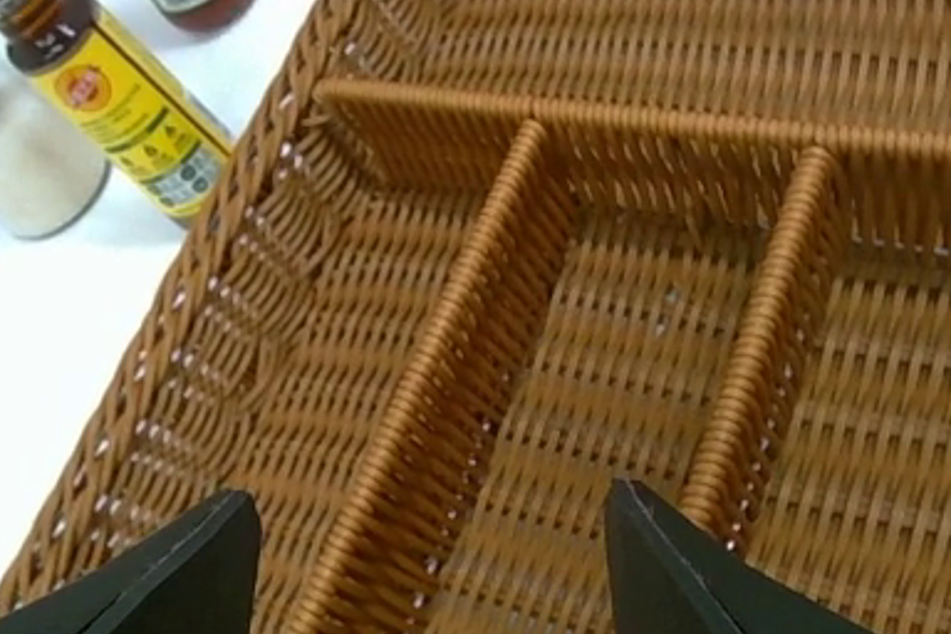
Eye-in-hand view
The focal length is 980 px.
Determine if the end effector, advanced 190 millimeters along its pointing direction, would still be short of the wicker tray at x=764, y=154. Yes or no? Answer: No.
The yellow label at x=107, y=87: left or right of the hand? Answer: Left.
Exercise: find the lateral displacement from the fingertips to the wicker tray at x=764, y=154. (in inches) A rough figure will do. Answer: Right: 3 inches.
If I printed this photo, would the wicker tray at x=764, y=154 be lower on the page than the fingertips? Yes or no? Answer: No.
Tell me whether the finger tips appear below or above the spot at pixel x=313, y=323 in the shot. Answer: Below.
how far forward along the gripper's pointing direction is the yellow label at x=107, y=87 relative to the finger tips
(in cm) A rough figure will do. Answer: 22 centimeters.
